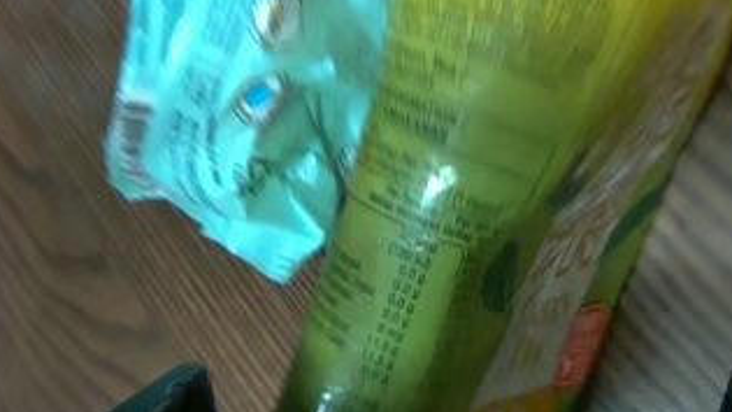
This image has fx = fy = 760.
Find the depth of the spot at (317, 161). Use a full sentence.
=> The photo places the spot at (317, 161) at a depth of 16.5 centimeters.
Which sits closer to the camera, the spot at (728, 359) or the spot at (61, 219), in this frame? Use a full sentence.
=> Of the spot at (728, 359) and the spot at (61, 219), the camera is closer to the spot at (728, 359).
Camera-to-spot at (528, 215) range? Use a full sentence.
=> Along the camera's viewing axis, the spot at (528, 215) is 9.5 centimeters out.
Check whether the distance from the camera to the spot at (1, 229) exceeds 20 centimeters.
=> Yes.
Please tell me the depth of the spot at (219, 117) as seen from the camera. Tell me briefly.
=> The depth of the spot at (219, 117) is 15.5 centimeters.
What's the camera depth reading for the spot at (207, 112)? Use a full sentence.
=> From the viewpoint of this photo, the spot at (207, 112) is 15.8 centimeters away.
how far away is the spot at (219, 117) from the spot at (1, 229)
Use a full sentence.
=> A string stretched from the spot at (1, 229) to the spot at (219, 117) would measure 15.5 centimeters.
